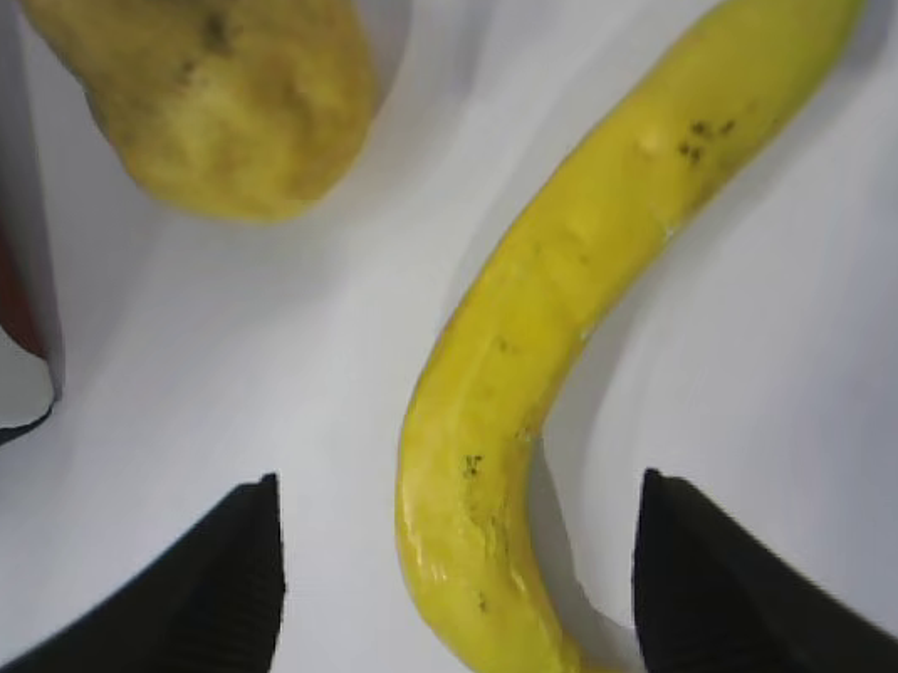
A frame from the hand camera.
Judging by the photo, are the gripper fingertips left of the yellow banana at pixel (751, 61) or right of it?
Left.

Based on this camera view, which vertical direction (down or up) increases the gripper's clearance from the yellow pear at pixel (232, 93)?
Down.

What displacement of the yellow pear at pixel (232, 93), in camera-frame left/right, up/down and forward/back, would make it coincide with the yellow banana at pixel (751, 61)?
0.117 metres right, then 0.011 metres up, then 0.013 metres forward.

